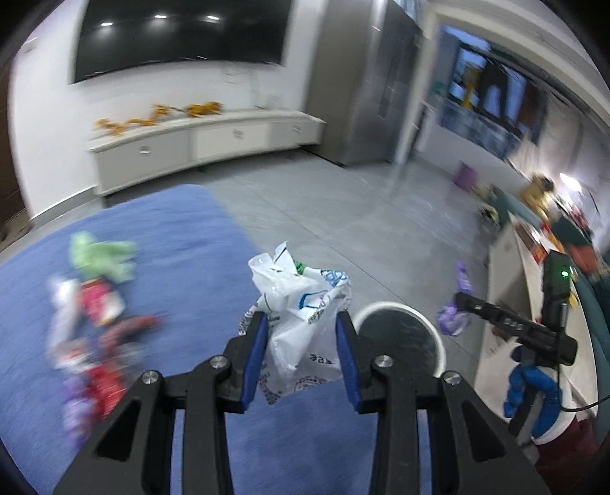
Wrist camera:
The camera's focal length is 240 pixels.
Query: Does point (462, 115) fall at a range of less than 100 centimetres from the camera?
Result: No.
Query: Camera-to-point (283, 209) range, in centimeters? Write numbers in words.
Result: One hundred twenty-nine centimetres.
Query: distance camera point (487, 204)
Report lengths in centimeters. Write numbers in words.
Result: Two hundred fifty-seven centimetres.
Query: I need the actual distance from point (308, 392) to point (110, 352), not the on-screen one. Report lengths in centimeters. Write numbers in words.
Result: Eighteen centimetres.
